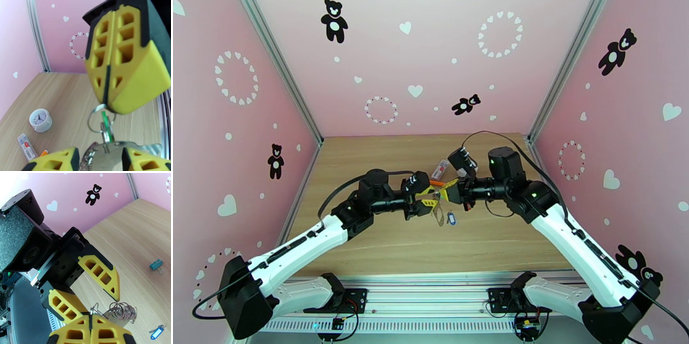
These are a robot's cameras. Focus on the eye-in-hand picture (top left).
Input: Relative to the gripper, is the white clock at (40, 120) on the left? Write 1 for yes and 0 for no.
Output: 1
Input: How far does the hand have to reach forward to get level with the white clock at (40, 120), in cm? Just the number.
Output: 27.4
